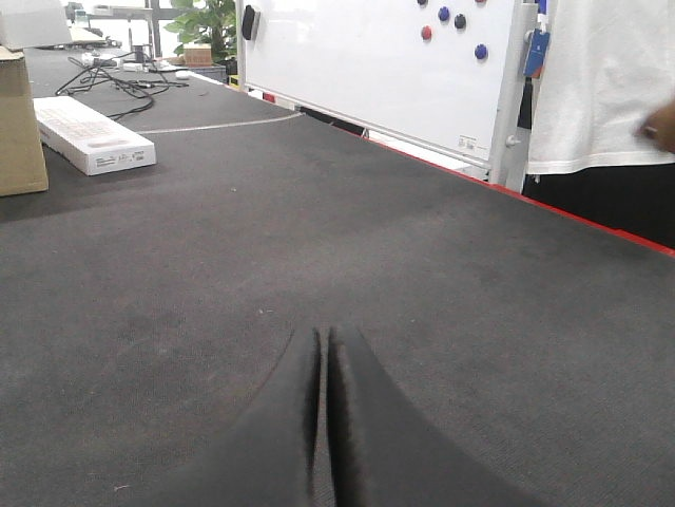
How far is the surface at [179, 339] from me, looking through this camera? 56.3 centimetres.
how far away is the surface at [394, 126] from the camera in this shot 130.6 centimetres.
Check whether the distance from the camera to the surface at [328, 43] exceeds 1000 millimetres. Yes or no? Yes.
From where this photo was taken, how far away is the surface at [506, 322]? 61.8 centimetres.
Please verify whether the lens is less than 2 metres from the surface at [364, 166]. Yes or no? Yes.
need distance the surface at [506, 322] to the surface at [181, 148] 86.2 centimetres.
